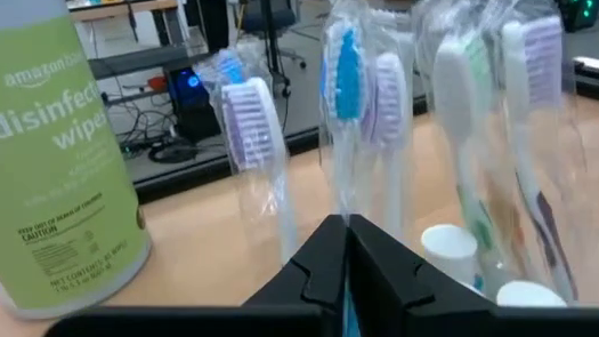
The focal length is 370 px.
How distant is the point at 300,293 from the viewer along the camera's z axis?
63mm

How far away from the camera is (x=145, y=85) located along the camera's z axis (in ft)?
8.772

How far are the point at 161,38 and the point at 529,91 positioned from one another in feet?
9.146

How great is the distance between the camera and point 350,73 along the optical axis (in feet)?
0.321

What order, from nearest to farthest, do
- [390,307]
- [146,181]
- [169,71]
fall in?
[390,307]
[146,181]
[169,71]

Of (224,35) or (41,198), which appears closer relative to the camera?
(41,198)

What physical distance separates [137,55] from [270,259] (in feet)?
8.097

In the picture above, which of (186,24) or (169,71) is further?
(186,24)

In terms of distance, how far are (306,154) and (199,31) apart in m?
2.607

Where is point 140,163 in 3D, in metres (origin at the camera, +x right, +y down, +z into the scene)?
(-0.952, -0.028, 2.243)

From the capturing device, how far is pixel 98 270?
251mm

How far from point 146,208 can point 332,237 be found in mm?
309

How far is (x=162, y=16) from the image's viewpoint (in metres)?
2.467

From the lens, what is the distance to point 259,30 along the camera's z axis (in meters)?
2.978

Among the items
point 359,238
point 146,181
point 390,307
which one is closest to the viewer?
point 390,307

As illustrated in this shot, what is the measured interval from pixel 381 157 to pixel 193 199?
0.937ft

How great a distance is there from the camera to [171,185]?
1.212ft

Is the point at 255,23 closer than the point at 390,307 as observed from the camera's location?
No

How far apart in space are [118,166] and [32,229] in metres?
0.063

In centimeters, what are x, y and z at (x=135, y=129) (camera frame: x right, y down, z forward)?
(-113.7, -27.0, 258.1)

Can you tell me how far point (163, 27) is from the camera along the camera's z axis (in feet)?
8.372

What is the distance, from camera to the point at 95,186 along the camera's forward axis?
23.8 centimetres

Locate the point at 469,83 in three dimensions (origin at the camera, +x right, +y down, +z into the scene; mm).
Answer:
(50, -25, 106)
